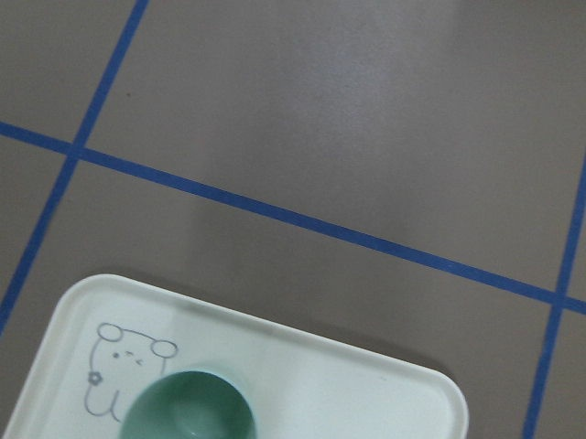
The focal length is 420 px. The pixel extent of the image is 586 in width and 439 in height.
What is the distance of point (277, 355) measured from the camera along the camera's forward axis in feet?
1.027

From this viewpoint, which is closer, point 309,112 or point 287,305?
point 287,305

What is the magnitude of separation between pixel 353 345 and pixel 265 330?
0.224 ft

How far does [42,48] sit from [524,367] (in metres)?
0.459

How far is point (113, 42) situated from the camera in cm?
34.5

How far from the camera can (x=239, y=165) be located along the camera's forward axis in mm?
336

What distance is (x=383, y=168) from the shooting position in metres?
0.343

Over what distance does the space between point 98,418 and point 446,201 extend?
30.8 centimetres

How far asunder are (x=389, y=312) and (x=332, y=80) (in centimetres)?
19.4

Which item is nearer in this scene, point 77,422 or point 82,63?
point 77,422

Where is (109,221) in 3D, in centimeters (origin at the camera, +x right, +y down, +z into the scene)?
(-14.1, 0.3, 32.3)

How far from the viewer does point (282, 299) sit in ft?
1.058

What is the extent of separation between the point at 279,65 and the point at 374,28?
8.9cm

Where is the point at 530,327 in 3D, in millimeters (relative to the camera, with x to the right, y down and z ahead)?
(187, 87, 331)

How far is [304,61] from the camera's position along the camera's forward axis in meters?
0.353

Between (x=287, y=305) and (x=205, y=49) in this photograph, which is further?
(x=205, y=49)

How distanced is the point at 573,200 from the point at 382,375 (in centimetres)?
21.5

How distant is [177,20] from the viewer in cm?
35.2

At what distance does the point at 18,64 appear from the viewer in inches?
13.28

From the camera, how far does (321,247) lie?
330 millimetres

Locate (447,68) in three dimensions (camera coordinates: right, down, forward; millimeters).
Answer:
(131, -128, 360)
